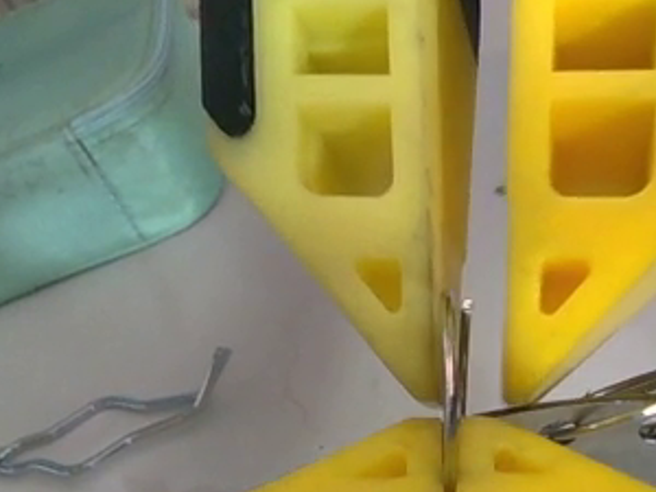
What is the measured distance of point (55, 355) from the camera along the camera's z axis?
46.4cm

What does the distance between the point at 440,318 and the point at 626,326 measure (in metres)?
0.266

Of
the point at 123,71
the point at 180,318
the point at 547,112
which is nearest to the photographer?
the point at 547,112

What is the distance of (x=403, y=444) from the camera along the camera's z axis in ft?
0.283

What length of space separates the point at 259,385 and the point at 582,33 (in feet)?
1.051

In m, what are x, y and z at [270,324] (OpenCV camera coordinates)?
(-0.026, 0.036, 0.419)

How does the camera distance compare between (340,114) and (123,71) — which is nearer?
(340,114)

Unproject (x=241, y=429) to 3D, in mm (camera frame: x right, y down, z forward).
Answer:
(-35, 75, 375)

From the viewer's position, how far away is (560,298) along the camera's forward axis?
0.295 ft

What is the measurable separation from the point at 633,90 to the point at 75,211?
43.6 centimetres

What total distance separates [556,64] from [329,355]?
307 mm

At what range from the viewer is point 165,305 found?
0.462 meters

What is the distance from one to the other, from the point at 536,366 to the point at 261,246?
38.6cm

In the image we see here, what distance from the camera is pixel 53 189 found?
0.477 m

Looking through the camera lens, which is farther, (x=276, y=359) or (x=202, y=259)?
(x=202, y=259)

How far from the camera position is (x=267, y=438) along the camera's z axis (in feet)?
1.202

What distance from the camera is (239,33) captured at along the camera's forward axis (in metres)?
0.095

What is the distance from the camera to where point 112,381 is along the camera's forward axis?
16.95 inches

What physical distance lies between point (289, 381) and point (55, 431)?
0.112 m

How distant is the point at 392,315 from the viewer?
94mm

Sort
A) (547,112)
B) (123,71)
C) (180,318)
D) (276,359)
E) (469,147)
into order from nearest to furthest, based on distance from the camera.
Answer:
(547,112), (469,147), (276,359), (180,318), (123,71)

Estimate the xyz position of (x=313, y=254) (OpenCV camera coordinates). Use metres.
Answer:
(-0.001, 0.001, 0.096)
